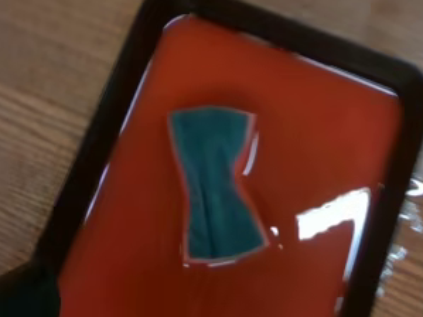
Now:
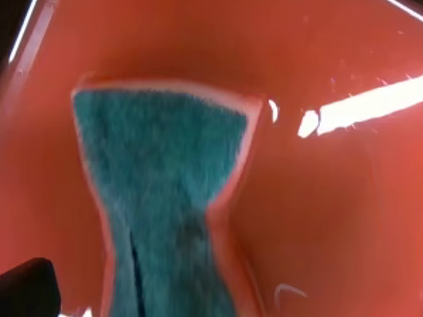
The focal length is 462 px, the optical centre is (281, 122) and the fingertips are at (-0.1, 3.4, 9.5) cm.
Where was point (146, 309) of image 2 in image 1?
[208, 207]
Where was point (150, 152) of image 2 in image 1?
[207, 134]
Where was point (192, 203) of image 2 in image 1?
[227, 158]
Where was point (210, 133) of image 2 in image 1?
[233, 125]
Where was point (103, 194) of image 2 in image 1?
[185, 158]
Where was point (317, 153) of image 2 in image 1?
[285, 138]
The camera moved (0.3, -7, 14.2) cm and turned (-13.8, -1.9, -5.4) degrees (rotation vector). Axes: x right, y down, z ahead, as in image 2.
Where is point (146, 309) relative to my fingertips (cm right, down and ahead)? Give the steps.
In image 1: (208, 207)
Lens distortion: small
With the camera's turn undone = (208, 207) rotated by (13.8, 1.9, 5.4) degrees = (222, 88)
Parallax in y = 88 - 309 = -221 px
Pixels from centre = 88 - 122 = -34 px
Depth = (focal length * move down - pixels from centre * move ahead) / parallax = (462 * (-7) - (-34) * 14.2) / (-221) = (-3234 - (-482.8)) / (-221) = -2751.2 / (-221) = 12.4 cm
Right of the camera = (x - centre x) * depth / focal length = (146 - 281) * 12.4 / 462 = -3.6 cm
Down from the camera = (y - centre y) * depth / focal length = (309 - 122) * 12.4 / 462 = 5.0 cm
From the fingertips = (right, down, depth) - fingertips = (-3.6, 5.0, 12.4) - (-0.1, 3.4, 9.5) = (-3.5, 1.6, 2.9) cm
Between the fingers? no
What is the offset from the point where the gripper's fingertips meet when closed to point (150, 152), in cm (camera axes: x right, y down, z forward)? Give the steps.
In image 1: (207, 134)
Lens distortion: small
With the camera's turn undone = (207, 134) rotated by (13.8, 1.9, 5.4) degrees = (226, 15)
Parallax in y = 15 - 152 = -137 px
Pixels from centre = 15 - 122 = -107 px
Depth = (focal length * move down - pixels from centre * move ahead) / parallax = (462 * (-7) - (-107) * 14.2) / (-137) = (-3234 - (-1519.4)) / (-137) = -1714.6 / (-137) = 12.5 cm
Right of the camera = (x - centre x) * depth / focal length = (150 - 281) * 12.5 / 462 = -3.5 cm
Down from the camera = (y - centre y) * depth / focal length = (152 - 122) * 12.5 / 462 = 0.8 cm
From the fingertips = (right, down, depth) - fingertips = (-3.5, 0.8, 12.5) - (-0.1, 3.4, 9.5) = (-3.4, -2.6, 3.0) cm
Between the fingers? no
